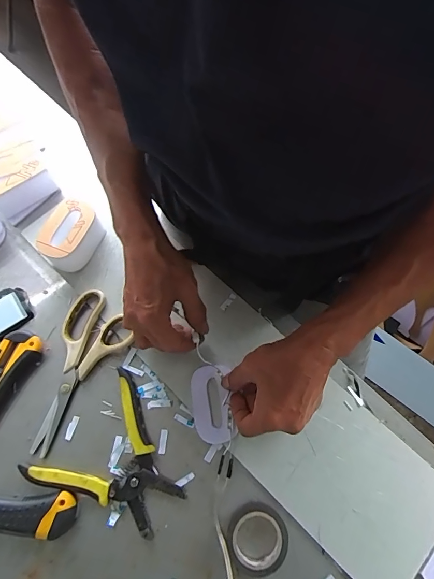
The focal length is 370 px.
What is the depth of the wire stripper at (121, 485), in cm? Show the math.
Opposite edges: (25, 479), (131, 375)
Physical size: about 15.7 cm
Size in the image = sqrt((131 - 25)^2 + (479 - 375)^2) = 148 px
Distance from the camera = focal length * physical size / size in the image = 370 * 15.7 / 148 = 39.2 cm
